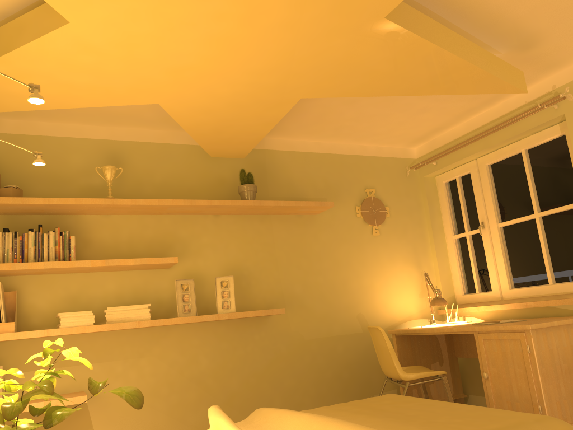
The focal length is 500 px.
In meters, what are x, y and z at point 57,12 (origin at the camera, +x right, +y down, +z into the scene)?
(-0.95, -0.84, 2.06)

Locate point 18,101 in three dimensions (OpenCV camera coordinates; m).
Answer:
(-1.41, -0.60, 2.62)

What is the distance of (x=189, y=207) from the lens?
3.52m

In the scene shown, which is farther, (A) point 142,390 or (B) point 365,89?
(A) point 142,390

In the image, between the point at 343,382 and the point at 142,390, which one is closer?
the point at 142,390

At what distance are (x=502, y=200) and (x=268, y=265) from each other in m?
2.02

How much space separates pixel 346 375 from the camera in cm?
400

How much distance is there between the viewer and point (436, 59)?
263 centimetres

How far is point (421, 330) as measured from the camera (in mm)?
3767

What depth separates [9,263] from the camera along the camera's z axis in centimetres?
291

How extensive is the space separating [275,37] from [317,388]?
271 cm

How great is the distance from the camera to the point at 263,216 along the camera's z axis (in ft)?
13.2

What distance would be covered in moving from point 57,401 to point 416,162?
3.63 meters

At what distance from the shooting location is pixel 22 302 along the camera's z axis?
3.15 meters

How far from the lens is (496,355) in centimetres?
317

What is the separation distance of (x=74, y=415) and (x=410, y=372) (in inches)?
91.9

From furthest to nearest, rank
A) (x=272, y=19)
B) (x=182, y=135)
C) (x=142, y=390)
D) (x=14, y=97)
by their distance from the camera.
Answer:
1. (x=182, y=135)
2. (x=142, y=390)
3. (x=14, y=97)
4. (x=272, y=19)

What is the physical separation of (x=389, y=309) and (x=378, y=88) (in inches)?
84.5

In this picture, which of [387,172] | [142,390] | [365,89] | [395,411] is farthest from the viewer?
[387,172]

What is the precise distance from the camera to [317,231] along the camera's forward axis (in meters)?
4.20

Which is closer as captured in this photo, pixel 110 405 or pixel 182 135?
pixel 110 405

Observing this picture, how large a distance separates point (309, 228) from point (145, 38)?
232 cm

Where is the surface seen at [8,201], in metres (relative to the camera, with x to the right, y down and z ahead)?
(-1.67, -0.08, 2.98)
